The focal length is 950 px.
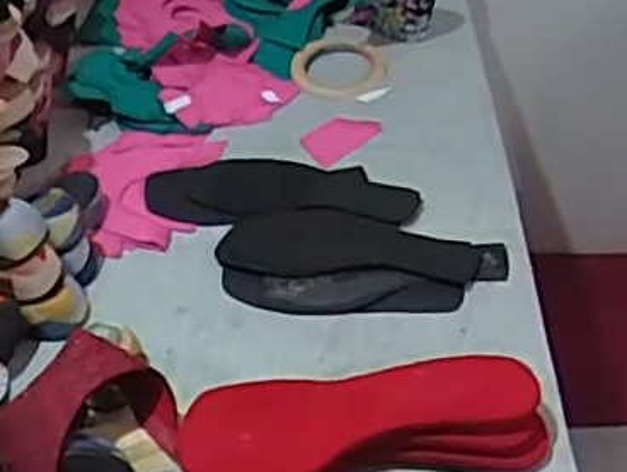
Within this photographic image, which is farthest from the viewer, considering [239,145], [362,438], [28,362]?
[239,145]

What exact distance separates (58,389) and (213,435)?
0.110m

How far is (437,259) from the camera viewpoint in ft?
2.641

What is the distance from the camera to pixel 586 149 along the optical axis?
5.704 ft

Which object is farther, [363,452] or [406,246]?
[406,246]

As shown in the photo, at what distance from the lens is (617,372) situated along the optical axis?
1.667 m

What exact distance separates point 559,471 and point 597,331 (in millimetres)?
1139

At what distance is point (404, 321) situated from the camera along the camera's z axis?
75.8cm

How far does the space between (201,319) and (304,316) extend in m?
0.084

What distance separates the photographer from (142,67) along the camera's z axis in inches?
40.11

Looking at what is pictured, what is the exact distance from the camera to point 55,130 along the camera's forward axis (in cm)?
98.6

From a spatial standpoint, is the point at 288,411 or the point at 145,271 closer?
the point at 288,411

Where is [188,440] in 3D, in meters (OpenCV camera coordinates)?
(-0.084, 0.136, 0.637)

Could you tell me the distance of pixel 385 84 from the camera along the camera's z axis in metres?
1.011

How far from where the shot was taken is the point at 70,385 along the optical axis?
0.643m

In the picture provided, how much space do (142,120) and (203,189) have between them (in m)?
0.140

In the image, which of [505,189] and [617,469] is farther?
[617,469]

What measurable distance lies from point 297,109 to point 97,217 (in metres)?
0.251

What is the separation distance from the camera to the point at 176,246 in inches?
33.27

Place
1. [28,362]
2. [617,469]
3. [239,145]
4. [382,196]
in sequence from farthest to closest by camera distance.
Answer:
[617,469] → [239,145] → [382,196] → [28,362]

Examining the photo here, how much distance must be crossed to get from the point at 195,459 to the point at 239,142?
421 mm

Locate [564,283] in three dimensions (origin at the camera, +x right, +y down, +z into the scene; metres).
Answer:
(0.477, 0.090, 1.818)

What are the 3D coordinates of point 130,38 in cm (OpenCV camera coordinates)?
(-22.5, -24.2, 114.9)
